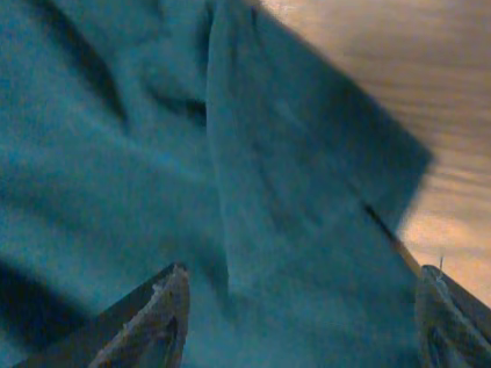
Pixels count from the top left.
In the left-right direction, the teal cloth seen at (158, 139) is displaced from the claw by 6.4 cm left.
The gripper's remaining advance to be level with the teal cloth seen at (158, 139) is 8.2 cm.
